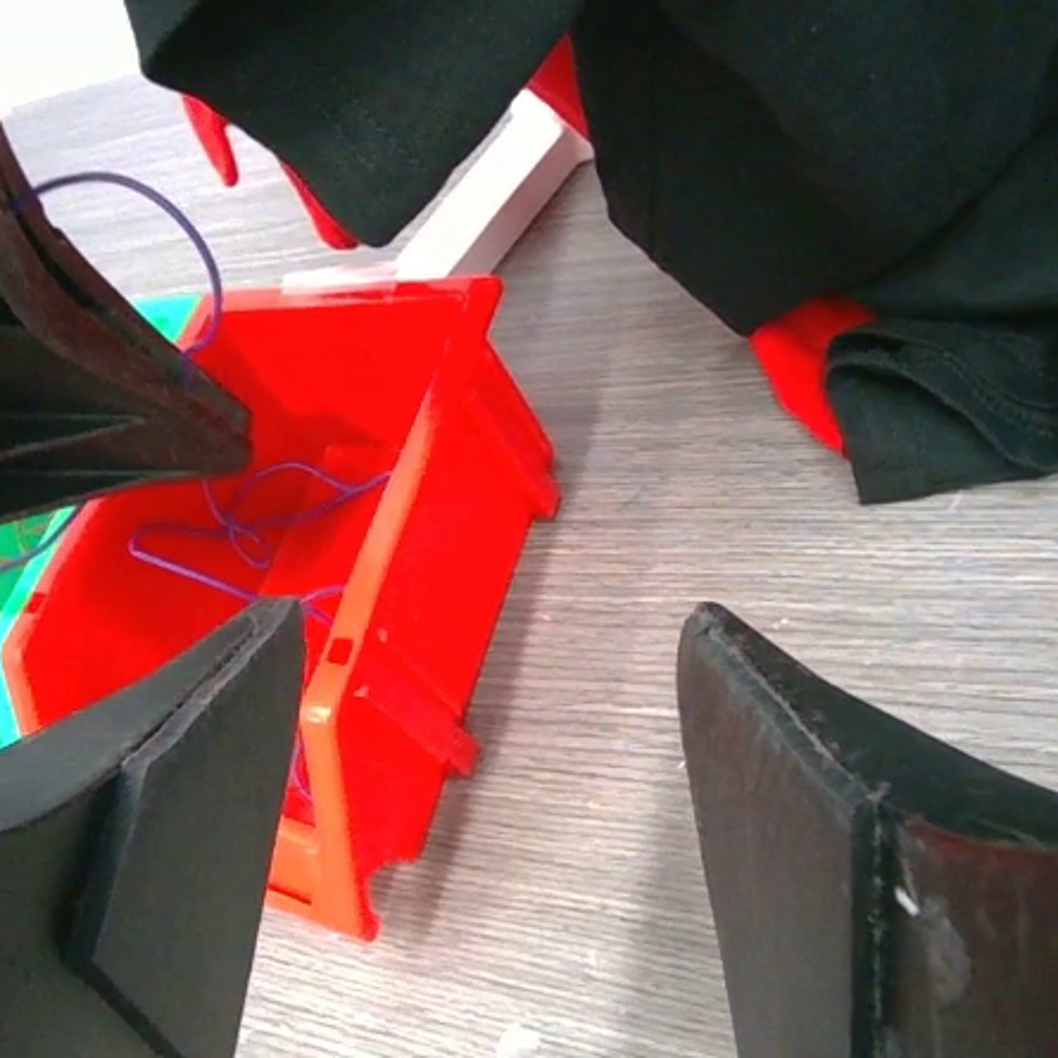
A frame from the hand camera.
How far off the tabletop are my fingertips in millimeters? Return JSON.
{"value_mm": 146}
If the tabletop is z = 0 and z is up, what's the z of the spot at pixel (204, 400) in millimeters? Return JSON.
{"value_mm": 111}
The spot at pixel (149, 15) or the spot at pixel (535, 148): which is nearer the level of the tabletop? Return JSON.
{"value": "spot at pixel (535, 148)"}
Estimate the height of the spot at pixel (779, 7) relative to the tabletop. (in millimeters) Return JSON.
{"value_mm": 156}
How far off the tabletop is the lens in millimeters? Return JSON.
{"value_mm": 265}
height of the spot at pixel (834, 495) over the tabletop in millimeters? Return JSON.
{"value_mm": 0}
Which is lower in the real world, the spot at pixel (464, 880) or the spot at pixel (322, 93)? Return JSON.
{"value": "spot at pixel (464, 880)"}
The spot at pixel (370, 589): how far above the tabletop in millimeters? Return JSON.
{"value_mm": 78}
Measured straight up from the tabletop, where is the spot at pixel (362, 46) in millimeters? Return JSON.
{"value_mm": 192}
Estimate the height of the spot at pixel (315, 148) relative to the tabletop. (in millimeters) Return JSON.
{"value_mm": 177}
